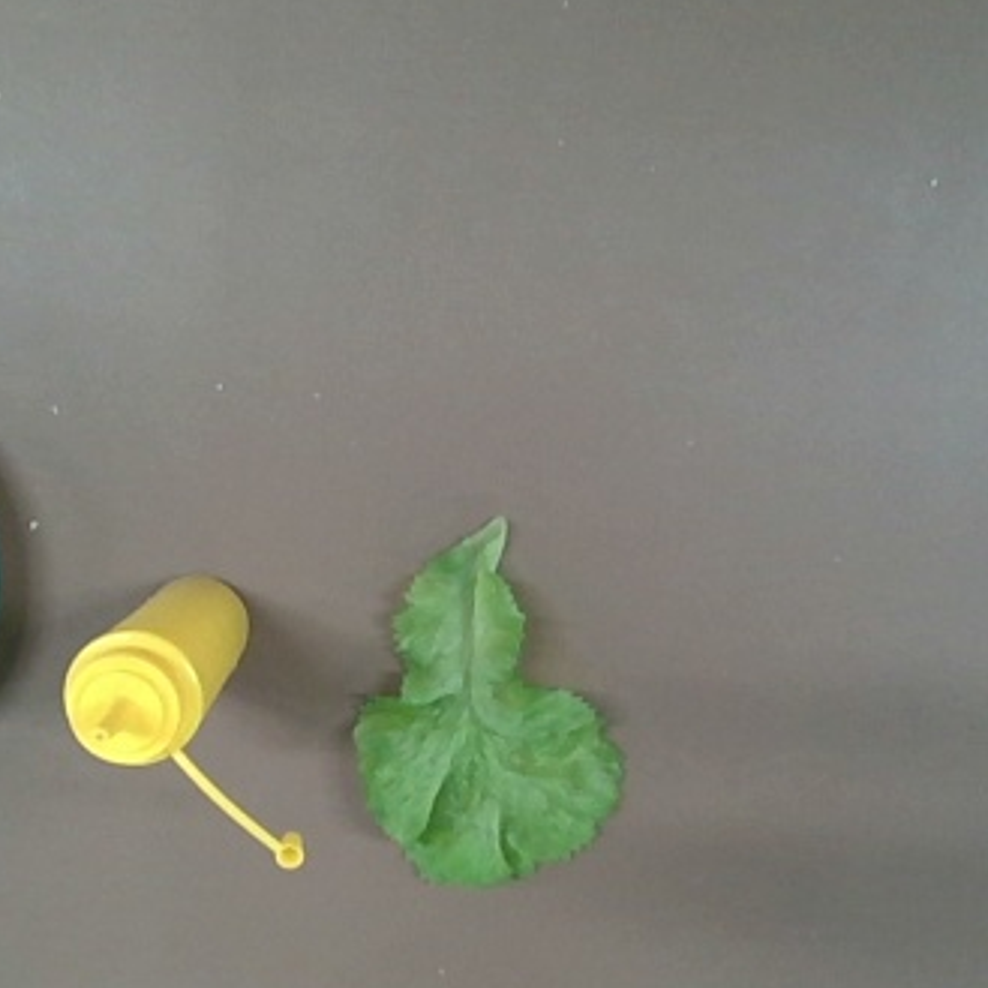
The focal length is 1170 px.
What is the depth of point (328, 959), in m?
0.570
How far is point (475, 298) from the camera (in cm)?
50.2
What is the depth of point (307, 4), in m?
0.477
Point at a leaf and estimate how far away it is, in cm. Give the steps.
Location: (490, 770)
Opposite edges: (406, 601), (539, 867)
Size in the image = √((539 - 406)² + (867 - 601)²) = 297 px
Actual size ≈ 14.1 cm
Depth = focal length × actual size / size in the image = 1170 × 14.1 / 297 = 55.5 cm
